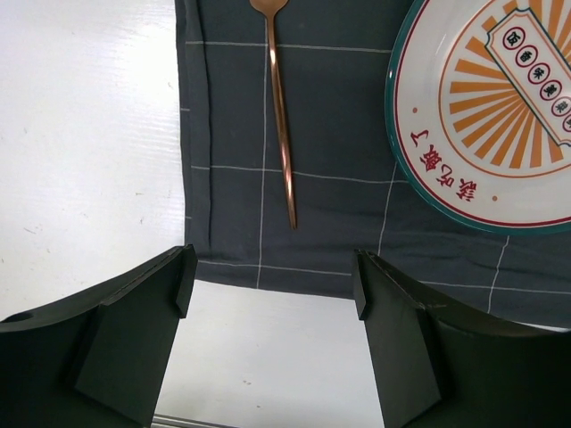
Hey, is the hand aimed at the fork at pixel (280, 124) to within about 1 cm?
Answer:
no
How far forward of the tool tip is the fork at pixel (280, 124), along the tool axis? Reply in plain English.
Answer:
Along where the gripper points, the separation between its tips and the fork at pixel (280, 124) is 13.0 cm.
